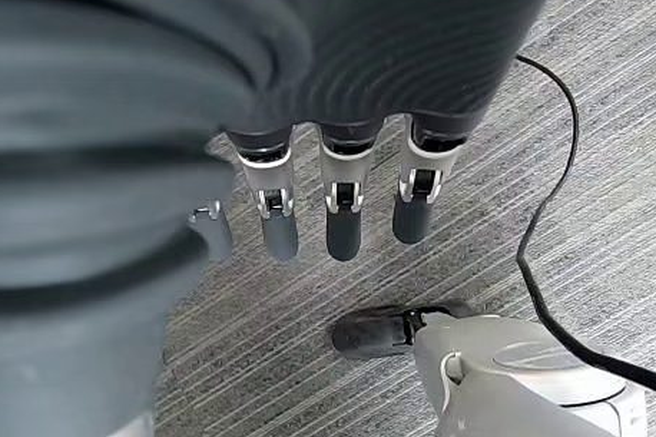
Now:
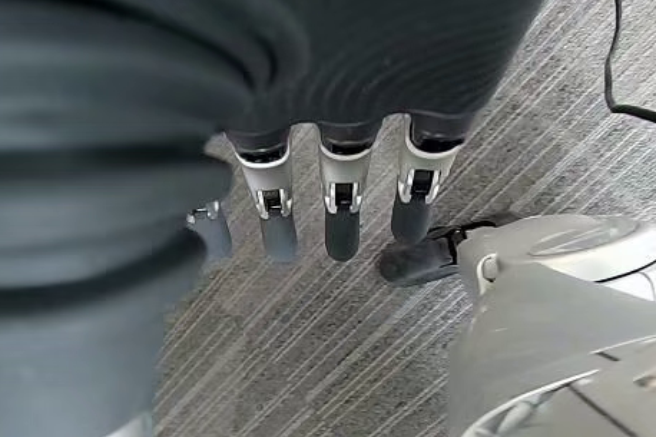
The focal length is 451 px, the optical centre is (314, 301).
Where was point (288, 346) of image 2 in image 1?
[215, 392]
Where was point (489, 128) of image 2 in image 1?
[456, 226]
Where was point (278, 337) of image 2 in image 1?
[206, 381]
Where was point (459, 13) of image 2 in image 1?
on the gripper
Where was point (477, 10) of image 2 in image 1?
on the gripper
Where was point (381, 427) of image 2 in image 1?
out of view
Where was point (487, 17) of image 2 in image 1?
on the gripper
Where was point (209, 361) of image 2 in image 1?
hidden
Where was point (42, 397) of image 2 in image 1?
on the gripper
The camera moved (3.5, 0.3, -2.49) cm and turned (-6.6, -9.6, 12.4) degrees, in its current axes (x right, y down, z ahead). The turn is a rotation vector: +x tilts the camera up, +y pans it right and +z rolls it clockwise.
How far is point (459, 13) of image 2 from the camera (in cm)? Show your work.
Same point in image 1: it moves with the camera, so can't triangulate
Depth: about 7.0 cm
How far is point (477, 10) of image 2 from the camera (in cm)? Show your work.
Same point in image 1: it moves with the camera, so can't triangulate
Depth: about 7.0 cm
